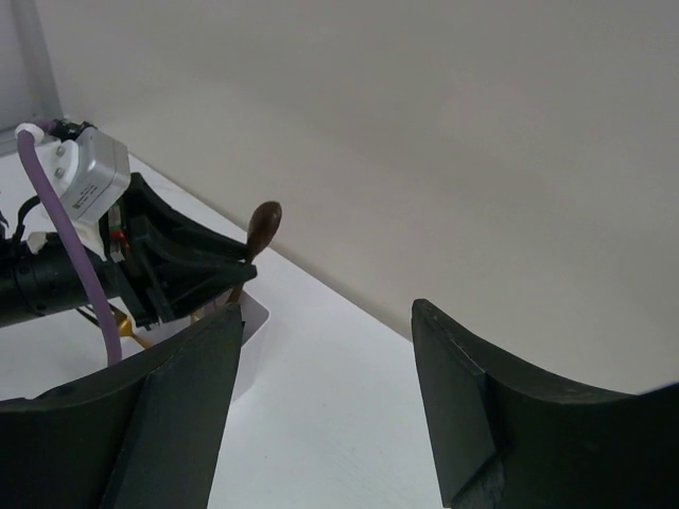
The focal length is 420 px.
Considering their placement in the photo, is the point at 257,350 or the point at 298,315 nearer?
the point at 257,350

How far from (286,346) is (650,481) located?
53.4cm

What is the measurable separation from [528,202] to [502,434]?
409mm

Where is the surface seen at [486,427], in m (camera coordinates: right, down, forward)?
(0.026, 0.030, 0.074)

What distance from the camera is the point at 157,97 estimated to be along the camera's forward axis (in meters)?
0.642

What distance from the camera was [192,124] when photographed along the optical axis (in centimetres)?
63.3

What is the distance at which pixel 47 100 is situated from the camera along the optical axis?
0.807 m

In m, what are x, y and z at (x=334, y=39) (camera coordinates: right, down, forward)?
(-0.007, -0.234, 0.448)

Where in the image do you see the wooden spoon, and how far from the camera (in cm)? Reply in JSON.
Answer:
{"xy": [263, 225], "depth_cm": 34.3}

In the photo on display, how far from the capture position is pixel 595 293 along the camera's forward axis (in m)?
0.443

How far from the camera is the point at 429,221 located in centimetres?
50.5

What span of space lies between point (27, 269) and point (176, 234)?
100mm

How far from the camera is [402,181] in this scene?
0.495 metres

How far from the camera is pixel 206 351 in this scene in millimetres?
109

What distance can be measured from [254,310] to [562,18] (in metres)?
0.380

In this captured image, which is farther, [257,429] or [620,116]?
[257,429]

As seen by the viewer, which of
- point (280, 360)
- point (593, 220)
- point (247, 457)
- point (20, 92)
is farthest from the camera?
point (20, 92)

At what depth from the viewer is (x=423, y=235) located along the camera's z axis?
520 millimetres
